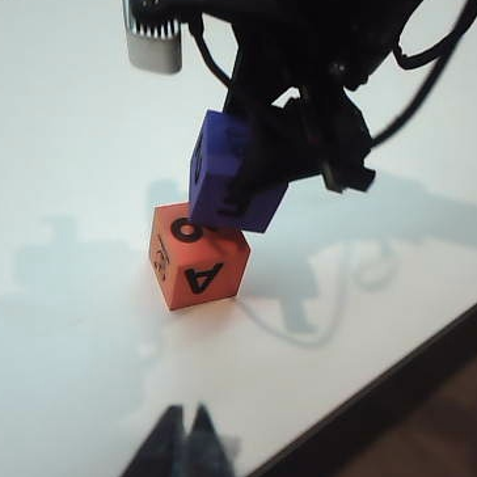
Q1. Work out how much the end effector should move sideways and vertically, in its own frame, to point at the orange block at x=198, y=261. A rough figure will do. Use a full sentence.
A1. It's 0.02 m left and 0.14 m down in the gripper's frame.

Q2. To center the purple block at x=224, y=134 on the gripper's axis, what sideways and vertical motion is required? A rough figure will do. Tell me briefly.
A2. It's 0.01 m left and 0.06 m down.

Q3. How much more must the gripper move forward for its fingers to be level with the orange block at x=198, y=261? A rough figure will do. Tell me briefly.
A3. Estimated 0.24 m.

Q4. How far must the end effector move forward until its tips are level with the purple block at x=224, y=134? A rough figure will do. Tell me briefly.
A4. 0.26 m forward.

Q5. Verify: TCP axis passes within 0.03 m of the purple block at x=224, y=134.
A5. no

